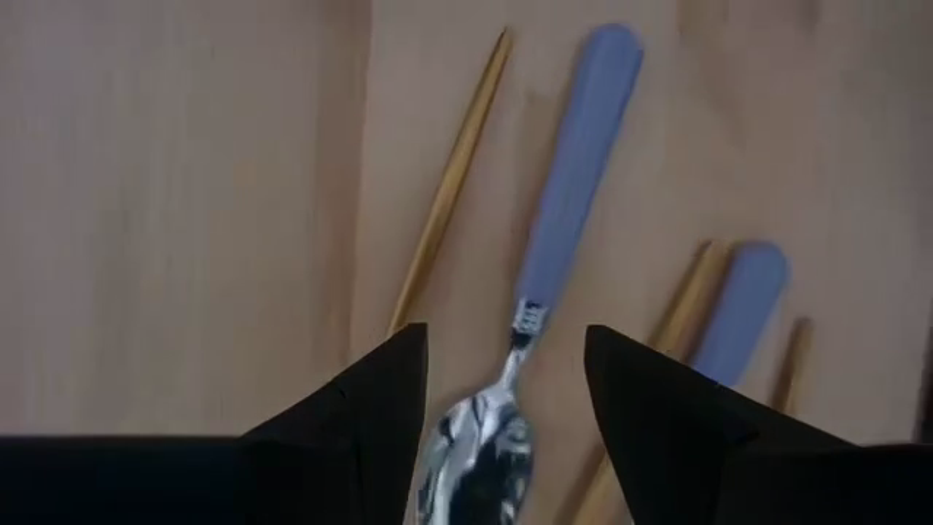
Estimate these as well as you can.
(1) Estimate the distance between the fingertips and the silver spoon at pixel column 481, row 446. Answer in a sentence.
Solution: Distance from the claw tips to the silver spoon at pixel column 481, row 446 is estimated at 0.048 m.
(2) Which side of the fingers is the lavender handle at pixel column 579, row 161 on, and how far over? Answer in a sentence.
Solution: Lining my fingers up with the lavender handle at pixel column 579, row 161 takes a sideways move of 0.022 m to the right.
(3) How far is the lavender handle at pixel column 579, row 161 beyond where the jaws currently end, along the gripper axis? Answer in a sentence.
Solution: Depth-wise, along the approach, the lavender handle at pixel column 579, row 161 lies in front of the fingers by 0.043 m.
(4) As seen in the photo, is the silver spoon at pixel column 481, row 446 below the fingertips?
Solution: Yes.
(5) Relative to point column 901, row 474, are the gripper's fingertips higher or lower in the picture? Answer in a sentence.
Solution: In the picture, the gripper's fingertips appear higher than point column 901, row 474.
